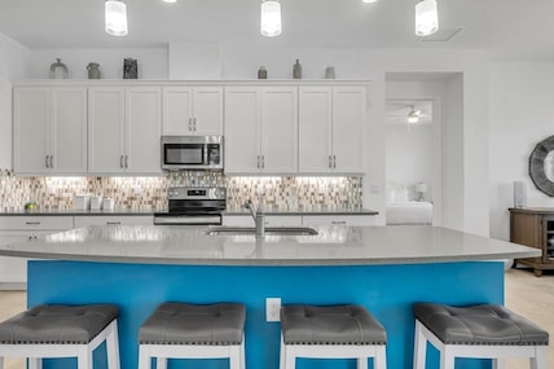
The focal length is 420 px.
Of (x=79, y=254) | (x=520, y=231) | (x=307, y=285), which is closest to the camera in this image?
(x=79, y=254)

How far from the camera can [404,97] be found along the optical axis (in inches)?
233

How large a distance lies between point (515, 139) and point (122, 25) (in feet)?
18.9

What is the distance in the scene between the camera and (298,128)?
4874 mm

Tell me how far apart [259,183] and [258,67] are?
1438mm

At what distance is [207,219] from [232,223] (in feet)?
0.89

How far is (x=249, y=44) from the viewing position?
506cm

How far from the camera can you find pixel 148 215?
4.56m

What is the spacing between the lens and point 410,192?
413 inches

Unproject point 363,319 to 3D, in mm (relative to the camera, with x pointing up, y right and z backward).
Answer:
(-553, 352, -1733)

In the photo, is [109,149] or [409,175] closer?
[109,149]

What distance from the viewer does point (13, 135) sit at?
4830 mm

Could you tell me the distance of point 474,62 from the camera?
5.39m

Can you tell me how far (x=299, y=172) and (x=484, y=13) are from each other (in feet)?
8.13

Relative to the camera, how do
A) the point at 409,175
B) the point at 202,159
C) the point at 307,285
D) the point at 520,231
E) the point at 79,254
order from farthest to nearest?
1. the point at 409,175
2. the point at 520,231
3. the point at 202,159
4. the point at 307,285
5. the point at 79,254

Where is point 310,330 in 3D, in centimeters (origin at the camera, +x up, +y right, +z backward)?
(-56, 13, -163)

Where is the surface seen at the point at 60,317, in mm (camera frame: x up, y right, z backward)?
(-559, -911, -1747)

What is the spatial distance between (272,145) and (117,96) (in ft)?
6.21

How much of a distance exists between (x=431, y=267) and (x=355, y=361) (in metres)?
0.60

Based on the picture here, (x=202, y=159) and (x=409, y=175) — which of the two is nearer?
(x=202, y=159)

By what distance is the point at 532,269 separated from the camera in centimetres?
577

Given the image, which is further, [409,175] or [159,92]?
[409,175]

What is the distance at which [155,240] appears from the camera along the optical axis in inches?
85.9
